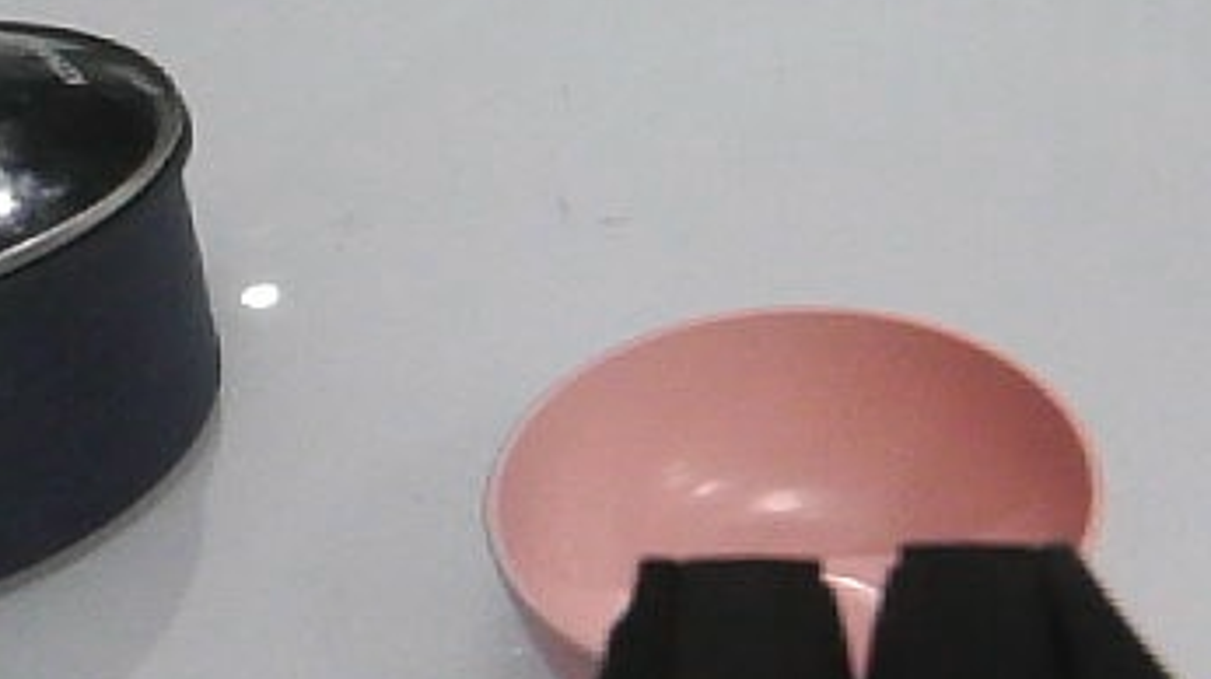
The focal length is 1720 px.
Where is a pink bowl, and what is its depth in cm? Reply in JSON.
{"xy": [817, 435], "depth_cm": 43.5}
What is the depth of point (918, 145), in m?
0.646
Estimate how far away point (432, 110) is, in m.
0.678
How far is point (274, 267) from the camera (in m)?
0.570
